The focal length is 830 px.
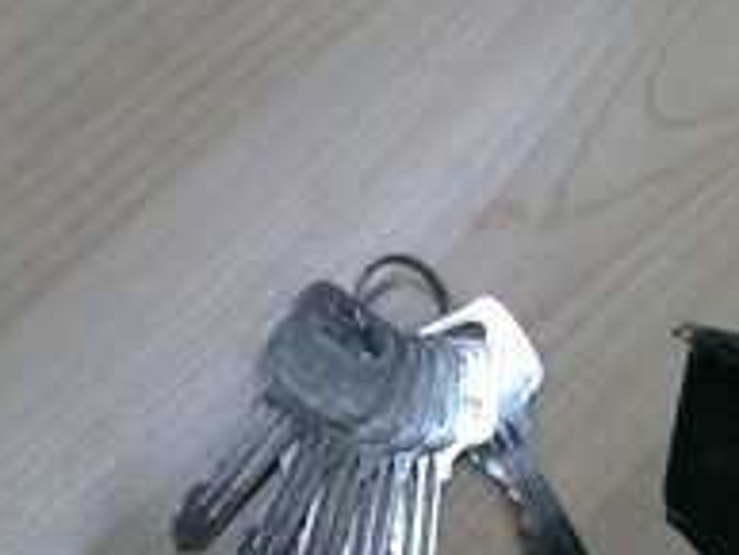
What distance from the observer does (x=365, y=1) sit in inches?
6.88

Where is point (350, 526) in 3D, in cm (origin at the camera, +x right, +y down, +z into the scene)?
(-0.3, 4.1, 13.7)

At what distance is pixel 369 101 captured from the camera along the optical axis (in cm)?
16.7

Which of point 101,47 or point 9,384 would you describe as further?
point 101,47

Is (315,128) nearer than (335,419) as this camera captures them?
No

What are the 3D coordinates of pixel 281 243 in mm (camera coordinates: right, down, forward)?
(-17, -6, 155)

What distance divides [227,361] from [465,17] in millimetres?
85

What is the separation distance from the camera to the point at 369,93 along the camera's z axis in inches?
6.58

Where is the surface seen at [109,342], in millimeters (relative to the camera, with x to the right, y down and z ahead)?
(-47, 12, 145)

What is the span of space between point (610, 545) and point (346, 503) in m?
0.043

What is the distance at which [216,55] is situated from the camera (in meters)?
0.167

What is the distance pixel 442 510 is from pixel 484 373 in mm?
24

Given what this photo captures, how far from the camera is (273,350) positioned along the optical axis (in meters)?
0.143

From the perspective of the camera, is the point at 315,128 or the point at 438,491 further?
the point at 315,128

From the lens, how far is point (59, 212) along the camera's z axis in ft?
0.499

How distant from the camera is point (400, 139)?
164 mm

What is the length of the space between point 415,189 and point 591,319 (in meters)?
0.039

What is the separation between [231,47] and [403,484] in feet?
0.301

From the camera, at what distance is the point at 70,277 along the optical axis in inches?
5.83

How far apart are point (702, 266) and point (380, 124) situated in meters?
0.063

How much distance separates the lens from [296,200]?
0.158 meters
